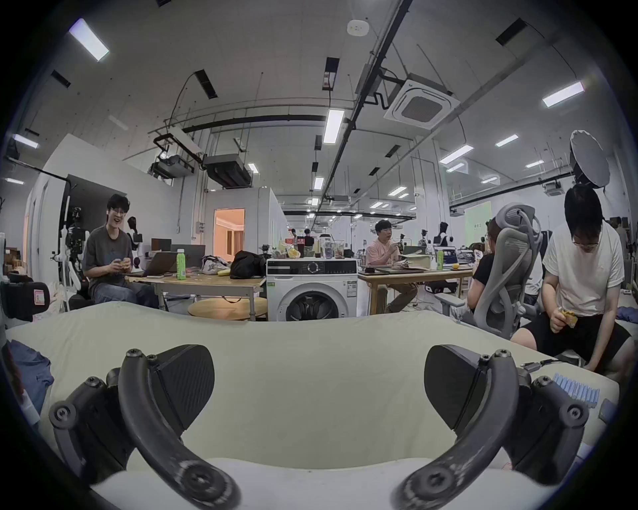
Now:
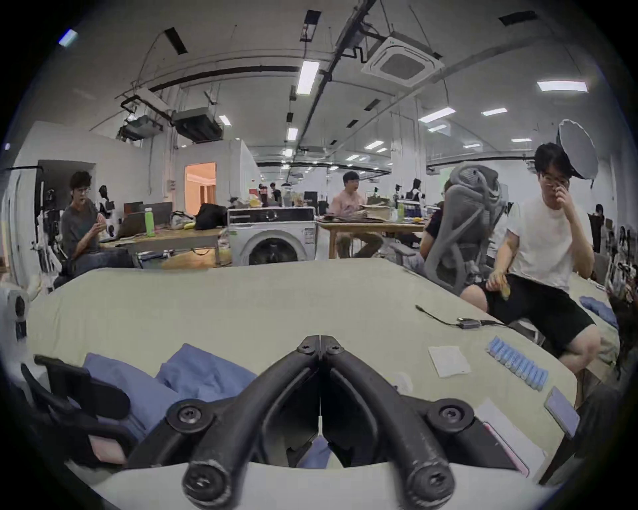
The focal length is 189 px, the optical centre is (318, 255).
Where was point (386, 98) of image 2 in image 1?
[406, 143]
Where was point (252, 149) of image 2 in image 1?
[280, 198]
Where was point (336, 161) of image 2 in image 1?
[360, 210]
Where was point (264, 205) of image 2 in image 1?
[302, 256]
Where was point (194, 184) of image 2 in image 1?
[222, 228]
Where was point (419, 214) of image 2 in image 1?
[455, 260]
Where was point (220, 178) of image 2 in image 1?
[248, 224]
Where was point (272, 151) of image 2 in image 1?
[299, 200]
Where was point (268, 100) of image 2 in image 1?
[295, 150]
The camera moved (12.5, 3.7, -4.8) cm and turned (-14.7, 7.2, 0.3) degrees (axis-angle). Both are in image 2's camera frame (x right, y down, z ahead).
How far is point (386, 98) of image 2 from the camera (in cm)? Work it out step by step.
Same point in image 1: (406, 143)
Lens distortion: too large to triangulate
Depth by eye ≈ 510.5 cm
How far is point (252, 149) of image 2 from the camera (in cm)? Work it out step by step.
Same point in image 1: (280, 198)
Lens distortion: too large to triangulate
Depth by eye ≈ 701.1 cm
